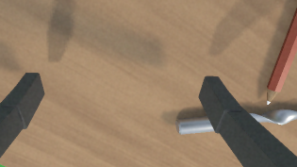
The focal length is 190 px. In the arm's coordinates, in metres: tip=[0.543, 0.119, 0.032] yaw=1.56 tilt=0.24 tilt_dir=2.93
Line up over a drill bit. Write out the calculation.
Drill bit: pixel (268, 116)
Going straight down, the gripper lands at: (120, 72)
Error right in the image ≈ 0.116 m
Error up in the image ≈ -0.034 m
Image right, in the arm's axes = (cos(yaw), sin(yaw)) = (cos(1.56), sin(1.56)) = (0.011, 1.000)
Image up, in the arm's axes = (-sin(yaw), cos(yaw)) = (-1.000, 0.011)
Move = error right · image right + error up · image up = 0.116 · (0.011, 1.000) + (-0.034) · (-1.000, 0.011) = (0.035, 0.116) m
New position = tip + move = (0.543, 0.119) + (0.035, 0.116) = (0.578, 0.235) m
Length of the move = √(0.035² + 0.116²) = 0.121 m
Lined up before the move (within 0.02 m)? 0.121 ≥ 0.02, so no
